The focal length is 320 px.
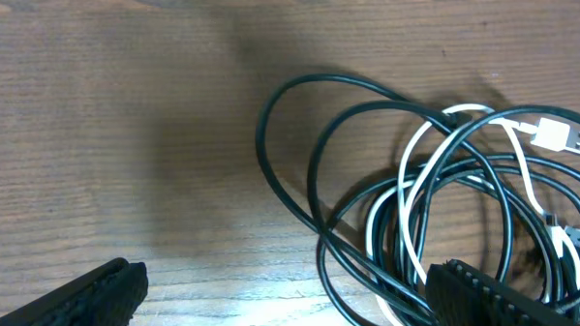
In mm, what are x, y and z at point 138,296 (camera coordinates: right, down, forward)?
(-48, 42, 98)

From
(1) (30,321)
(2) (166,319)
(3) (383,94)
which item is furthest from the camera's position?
(3) (383,94)

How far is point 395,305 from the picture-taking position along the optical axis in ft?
0.509

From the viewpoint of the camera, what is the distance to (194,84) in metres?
0.182

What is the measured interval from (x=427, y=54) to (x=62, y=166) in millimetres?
227

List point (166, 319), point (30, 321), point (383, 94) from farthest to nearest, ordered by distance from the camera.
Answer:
point (383, 94) > point (166, 319) > point (30, 321)

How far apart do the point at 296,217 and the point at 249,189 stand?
1.24 inches

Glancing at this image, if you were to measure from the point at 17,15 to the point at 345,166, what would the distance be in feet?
0.663

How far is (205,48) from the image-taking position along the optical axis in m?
0.185

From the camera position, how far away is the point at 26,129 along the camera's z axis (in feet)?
0.549

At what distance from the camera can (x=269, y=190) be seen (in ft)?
0.595

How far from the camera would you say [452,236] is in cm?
19.4

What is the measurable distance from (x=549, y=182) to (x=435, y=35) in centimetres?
11.5

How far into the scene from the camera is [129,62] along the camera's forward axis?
0.178 metres

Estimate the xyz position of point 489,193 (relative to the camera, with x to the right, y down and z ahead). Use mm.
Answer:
(125, 19, 196)

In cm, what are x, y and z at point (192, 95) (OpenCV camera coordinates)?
(-5.6, -3.9, 18.1)

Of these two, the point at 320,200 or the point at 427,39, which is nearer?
the point at 320,200

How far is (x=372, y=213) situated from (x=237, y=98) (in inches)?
4.02

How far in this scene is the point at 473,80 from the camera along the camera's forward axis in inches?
8.12

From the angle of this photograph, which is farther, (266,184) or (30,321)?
(266,184)

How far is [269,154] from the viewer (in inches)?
7.22

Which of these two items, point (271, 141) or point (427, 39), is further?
point (427, 39)

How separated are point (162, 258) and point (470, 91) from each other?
21.5 cm
